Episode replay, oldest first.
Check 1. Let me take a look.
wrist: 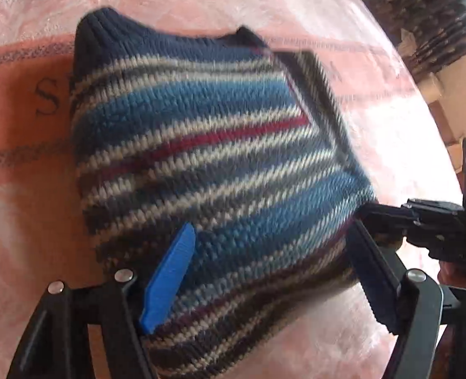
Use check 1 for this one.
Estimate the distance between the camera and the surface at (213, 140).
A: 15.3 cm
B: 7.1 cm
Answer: A
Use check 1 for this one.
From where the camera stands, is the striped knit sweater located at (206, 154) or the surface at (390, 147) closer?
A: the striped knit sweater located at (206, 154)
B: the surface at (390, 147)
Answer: A
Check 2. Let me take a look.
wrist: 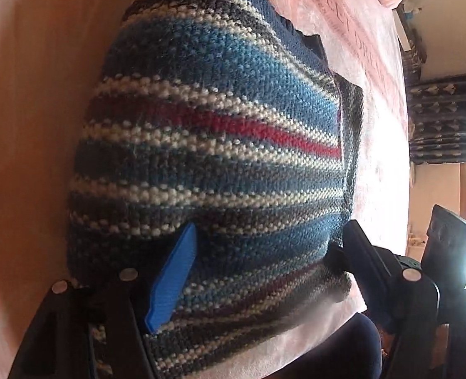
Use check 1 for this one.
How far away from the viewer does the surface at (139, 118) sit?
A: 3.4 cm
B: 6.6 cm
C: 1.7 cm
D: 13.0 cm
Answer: D
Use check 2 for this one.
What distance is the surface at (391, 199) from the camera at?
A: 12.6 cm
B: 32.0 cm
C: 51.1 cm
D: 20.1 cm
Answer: C
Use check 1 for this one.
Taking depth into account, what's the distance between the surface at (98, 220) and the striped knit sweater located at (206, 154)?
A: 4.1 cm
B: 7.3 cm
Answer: B
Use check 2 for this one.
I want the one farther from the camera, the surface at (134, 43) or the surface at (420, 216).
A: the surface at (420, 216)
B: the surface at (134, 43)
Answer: A
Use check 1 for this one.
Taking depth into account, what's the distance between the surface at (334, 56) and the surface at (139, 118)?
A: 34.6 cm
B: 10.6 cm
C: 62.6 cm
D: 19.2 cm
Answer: A
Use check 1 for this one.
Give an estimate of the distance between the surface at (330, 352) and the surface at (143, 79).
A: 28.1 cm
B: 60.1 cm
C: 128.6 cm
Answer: A
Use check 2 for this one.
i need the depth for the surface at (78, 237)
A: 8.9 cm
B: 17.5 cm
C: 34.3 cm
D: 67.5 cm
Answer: A
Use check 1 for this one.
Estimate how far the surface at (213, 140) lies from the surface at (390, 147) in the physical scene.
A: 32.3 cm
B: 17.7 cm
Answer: A
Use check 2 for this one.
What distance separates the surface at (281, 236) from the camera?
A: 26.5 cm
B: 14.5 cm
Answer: B
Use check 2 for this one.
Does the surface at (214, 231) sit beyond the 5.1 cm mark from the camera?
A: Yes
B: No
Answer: A
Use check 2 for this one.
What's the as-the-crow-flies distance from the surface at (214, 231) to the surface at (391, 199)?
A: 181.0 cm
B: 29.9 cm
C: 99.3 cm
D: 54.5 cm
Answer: D
